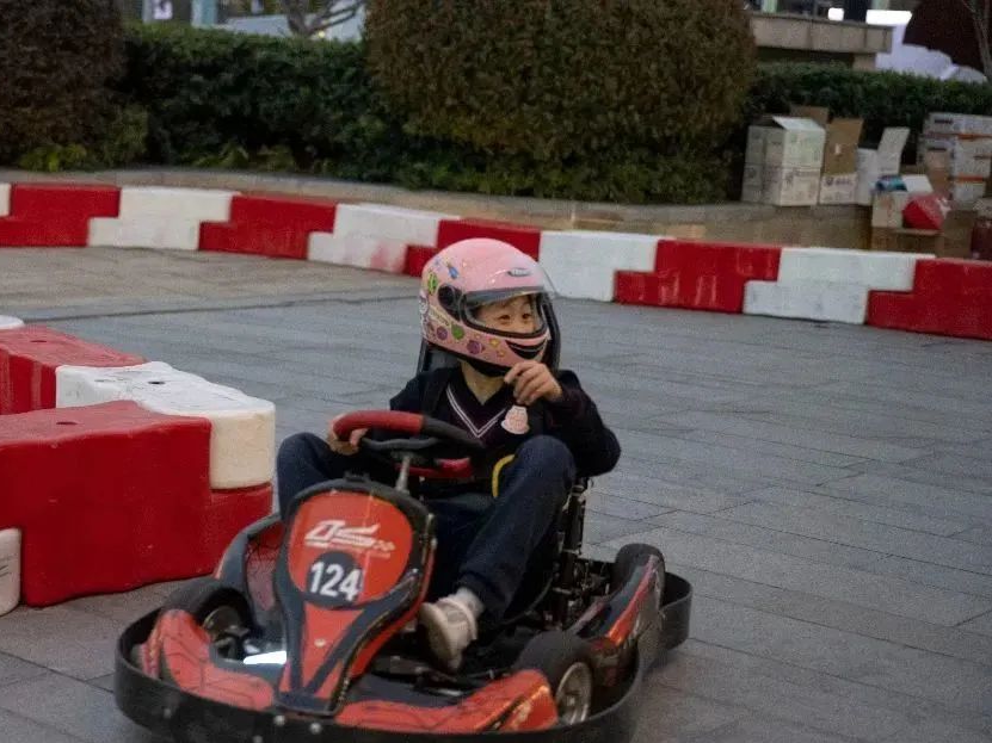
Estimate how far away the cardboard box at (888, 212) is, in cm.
1350.0
